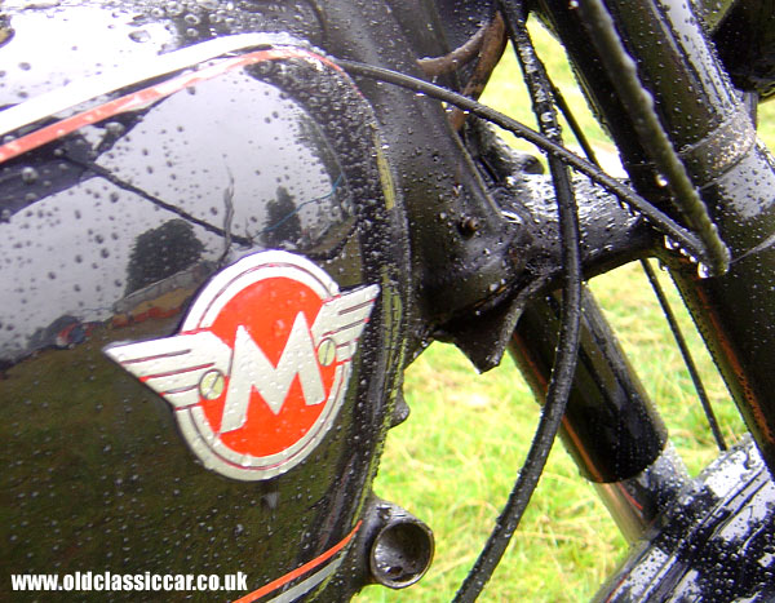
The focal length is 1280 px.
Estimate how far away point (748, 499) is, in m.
0.702
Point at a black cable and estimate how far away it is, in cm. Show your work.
Pixel: (543, 145)
Opposite edges: (336, 60), (708, 256)
Apparent span = sqrt((708 - 336)**2 + (256 - 60)**2) = 420 px
Real span ~ 17.9 cm
Depth = focal length * real span / apparent span = 1280 * 17.9 / 420 = 54.6 cm
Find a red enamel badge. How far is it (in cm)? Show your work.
Pixel: (257, 363)
Opposite edges: (185, 435), (335, 283)
Apparent span = sqrt((335 - 185)**2 + (435 - 283)**2) = 214 px
Real span ~ 8.5 cm
Depth = focal length * real span / apparent span = 1280 * 8.5 / 214 = 50.8 cm
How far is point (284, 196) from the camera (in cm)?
51.7
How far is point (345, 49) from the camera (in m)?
0.560
